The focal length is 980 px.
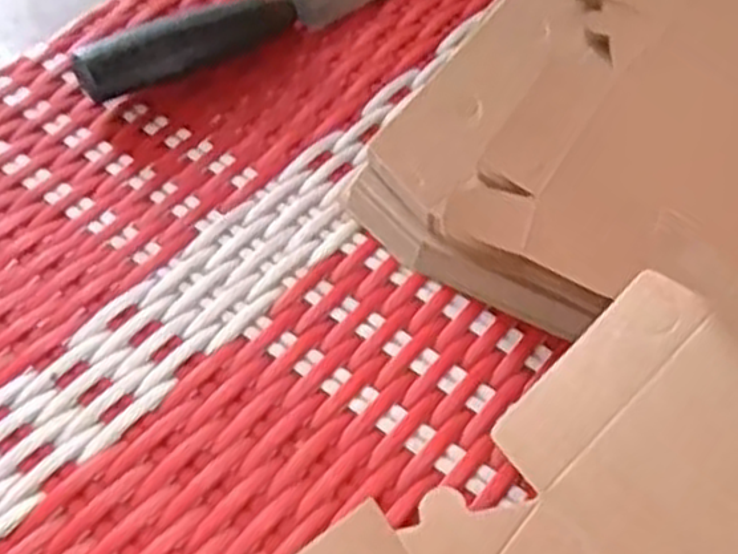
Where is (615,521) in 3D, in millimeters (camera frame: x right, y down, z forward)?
(81, 80, 315)

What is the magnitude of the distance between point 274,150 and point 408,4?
122 millimetres

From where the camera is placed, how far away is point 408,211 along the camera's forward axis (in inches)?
15.86

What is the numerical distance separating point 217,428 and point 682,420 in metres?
0.163

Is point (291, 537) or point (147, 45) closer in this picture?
point (291, 537)

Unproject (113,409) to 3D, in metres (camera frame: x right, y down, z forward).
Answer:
(-0.091, 0.048, 0.357)

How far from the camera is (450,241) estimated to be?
1.250ft

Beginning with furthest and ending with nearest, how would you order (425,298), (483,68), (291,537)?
1. (483,68)
2. (425,298)
3. (291,537)

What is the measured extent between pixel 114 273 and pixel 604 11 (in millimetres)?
255

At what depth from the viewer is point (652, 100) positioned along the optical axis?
428 mm

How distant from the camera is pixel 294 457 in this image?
0.346 metres

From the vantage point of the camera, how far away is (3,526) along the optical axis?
0.329 meters

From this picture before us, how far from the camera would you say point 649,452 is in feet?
1.050

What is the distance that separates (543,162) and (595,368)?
98mm

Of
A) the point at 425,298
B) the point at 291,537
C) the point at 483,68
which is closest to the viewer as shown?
the point at 291,537

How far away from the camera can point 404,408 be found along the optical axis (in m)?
0.360

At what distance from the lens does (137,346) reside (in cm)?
37.4

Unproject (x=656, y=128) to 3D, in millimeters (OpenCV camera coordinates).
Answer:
(123, -64, 416)

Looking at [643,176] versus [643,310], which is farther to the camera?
[643,176]

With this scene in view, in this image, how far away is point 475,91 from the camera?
16.98 inches

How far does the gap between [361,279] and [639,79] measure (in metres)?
0.158

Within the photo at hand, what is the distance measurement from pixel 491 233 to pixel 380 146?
70 millimetres

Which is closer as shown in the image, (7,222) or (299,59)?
(7,222)
